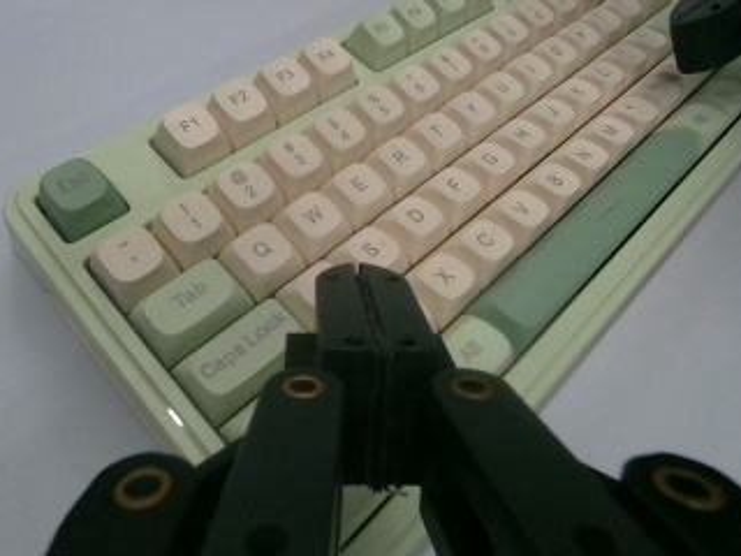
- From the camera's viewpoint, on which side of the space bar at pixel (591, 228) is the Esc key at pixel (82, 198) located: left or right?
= left
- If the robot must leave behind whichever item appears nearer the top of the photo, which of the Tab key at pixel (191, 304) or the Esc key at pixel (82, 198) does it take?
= the Tab key
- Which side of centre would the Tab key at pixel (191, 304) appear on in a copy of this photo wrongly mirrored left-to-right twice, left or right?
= left
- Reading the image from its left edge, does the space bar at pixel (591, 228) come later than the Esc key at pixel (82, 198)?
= yes
